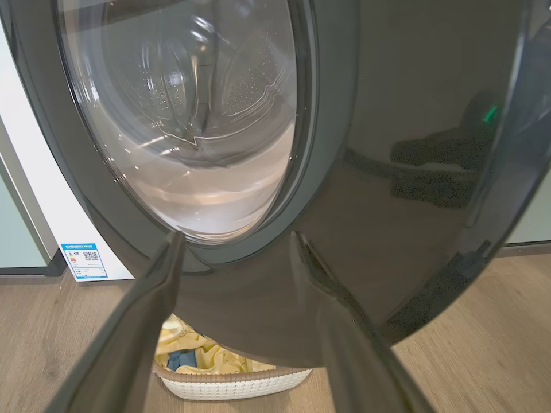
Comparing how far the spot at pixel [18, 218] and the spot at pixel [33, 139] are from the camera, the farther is the spot at pixel [18, 218].
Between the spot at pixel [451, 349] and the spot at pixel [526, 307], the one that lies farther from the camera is the spot at pixel [526, 307].
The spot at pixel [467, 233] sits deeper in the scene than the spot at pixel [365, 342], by 4.4cm.
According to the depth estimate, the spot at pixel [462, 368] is 58.9cm from the camera.
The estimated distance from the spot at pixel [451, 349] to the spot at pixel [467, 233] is 65.4cm.
